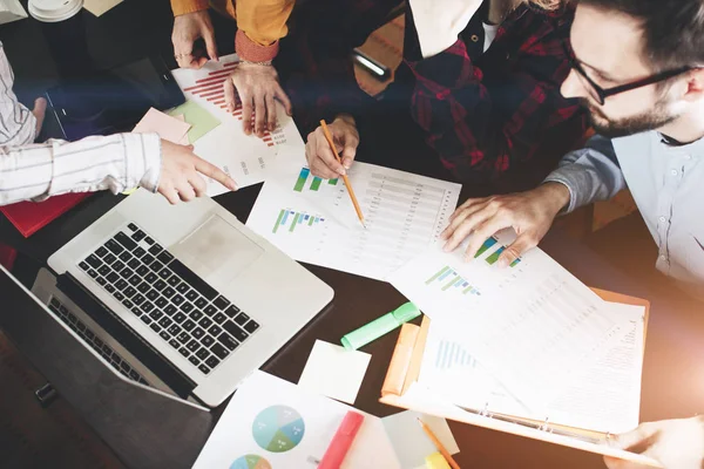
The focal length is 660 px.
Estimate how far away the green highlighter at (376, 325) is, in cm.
108.1
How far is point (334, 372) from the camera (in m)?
1.05
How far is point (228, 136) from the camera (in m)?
1.29
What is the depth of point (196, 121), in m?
1.32
